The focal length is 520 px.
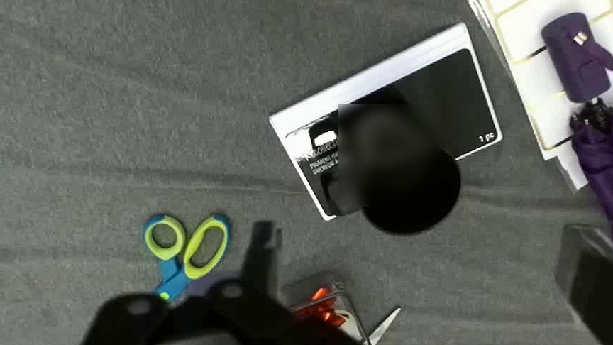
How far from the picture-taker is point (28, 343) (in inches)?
23.46

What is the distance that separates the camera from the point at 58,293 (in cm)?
56.9

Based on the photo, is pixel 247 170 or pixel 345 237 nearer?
pixel 247 170

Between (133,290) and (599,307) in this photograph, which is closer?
(599,307)

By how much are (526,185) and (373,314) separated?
0.228 m

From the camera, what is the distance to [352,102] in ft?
1.613

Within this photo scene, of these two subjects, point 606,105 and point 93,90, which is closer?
point 93,90

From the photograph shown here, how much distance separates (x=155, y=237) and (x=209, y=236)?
0.183 ft

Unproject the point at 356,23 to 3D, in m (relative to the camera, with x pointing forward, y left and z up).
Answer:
(0.470, -0.045, 0.133)

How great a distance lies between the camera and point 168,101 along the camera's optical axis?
0.488m

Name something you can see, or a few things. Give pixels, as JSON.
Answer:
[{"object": "bow", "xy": [320, 309]}]

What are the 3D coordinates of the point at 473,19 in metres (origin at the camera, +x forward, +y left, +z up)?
(0.474, -0.153, 0.140)

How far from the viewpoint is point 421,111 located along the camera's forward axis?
0.501 metres

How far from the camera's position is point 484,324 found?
2.086 ft

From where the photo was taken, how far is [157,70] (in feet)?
1.562

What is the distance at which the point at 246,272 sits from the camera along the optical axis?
12.6 centimetres

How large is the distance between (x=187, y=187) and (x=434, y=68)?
0.266 meters

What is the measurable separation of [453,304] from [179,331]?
1.846 feet
